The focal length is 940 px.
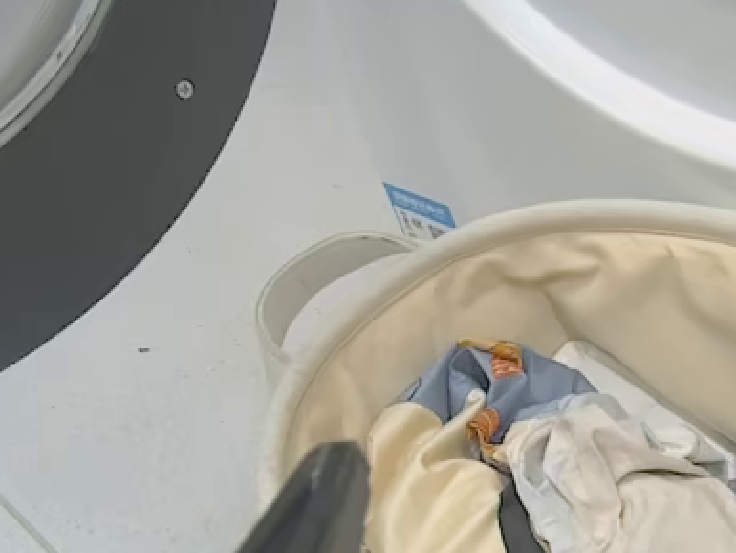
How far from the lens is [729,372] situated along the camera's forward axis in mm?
450

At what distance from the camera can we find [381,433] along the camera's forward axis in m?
0.436

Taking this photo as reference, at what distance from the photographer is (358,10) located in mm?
559

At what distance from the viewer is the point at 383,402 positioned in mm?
458

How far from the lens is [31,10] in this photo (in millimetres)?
429

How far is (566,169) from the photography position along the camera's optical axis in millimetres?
501

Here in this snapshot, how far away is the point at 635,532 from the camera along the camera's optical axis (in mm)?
348

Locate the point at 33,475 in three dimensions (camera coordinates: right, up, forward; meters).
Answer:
(-0.260, -0.159, 0.799)

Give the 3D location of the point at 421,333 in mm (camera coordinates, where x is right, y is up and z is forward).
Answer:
(26, -29, 472)

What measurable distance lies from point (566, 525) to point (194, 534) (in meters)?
0.382

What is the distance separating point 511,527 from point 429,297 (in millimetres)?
132

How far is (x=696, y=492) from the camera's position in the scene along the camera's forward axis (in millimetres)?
359

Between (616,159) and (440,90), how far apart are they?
124 mm

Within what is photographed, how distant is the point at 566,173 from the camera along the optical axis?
1.644 ft

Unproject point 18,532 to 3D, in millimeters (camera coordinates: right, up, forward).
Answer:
(-257, -193, 753)
